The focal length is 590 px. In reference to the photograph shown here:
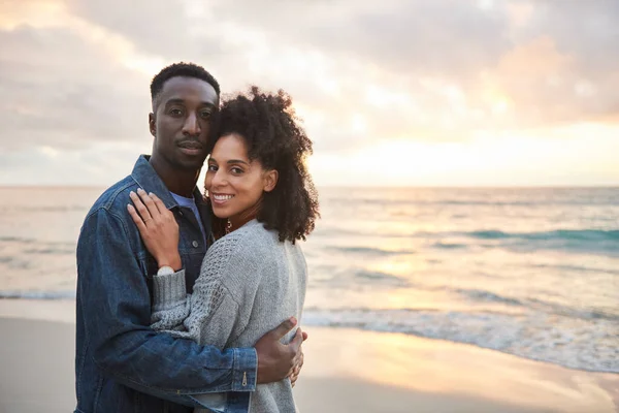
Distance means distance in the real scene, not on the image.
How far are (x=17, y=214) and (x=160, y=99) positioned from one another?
33887mm

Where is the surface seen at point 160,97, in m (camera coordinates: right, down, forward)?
(-0.68, -0.50, 2.70)

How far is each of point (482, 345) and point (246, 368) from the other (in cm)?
677

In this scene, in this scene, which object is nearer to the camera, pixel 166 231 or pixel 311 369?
pixel 166 231

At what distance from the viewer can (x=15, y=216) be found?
31.4 metres

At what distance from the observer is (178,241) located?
251 centimetres

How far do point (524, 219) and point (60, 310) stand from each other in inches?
1046

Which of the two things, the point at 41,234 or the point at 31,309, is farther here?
the point at 41,234

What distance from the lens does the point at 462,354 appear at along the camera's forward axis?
772cm

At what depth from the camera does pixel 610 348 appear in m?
8.45

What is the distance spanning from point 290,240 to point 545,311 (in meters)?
9.95

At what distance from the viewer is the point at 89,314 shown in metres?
2.17

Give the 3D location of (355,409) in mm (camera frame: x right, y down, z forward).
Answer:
(459, 2025, 5922)

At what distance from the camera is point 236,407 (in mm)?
2283

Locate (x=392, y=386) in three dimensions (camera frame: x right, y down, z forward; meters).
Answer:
(0.90, 1.96, 6.45)

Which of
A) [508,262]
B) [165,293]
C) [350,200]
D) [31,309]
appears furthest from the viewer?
[350,200]

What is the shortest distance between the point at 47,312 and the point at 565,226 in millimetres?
24061

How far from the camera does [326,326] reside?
910 cm

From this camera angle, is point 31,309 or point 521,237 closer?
point 31,309

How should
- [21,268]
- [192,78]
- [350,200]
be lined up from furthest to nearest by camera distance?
[350,200], [21,268], [192,78]

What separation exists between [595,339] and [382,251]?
11.9 metres

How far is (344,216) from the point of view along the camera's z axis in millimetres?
34875

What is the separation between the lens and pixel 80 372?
93.4 inches
